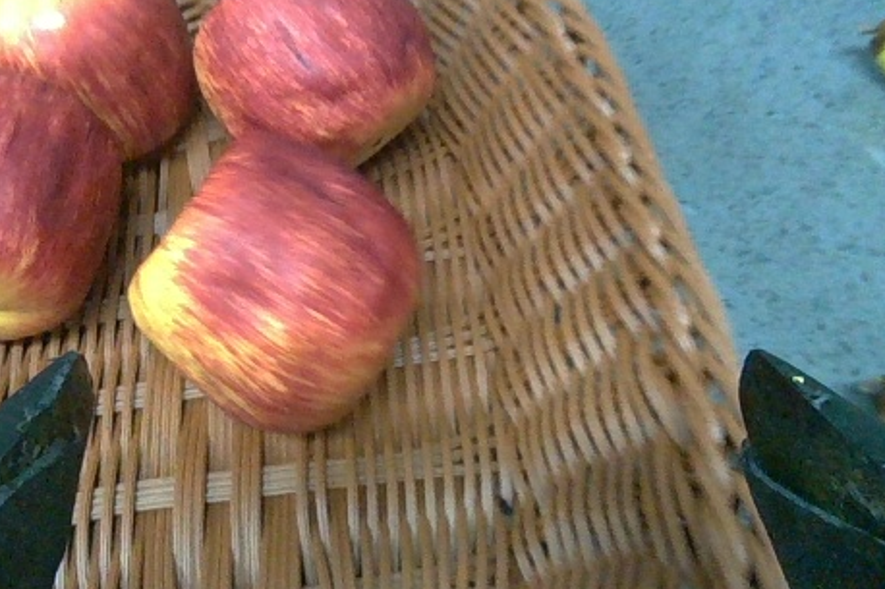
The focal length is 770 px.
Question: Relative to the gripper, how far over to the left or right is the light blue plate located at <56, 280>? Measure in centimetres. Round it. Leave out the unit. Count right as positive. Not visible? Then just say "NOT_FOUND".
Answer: NOT_FOUND

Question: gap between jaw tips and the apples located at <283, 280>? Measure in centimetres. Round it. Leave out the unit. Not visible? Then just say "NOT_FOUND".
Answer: 7

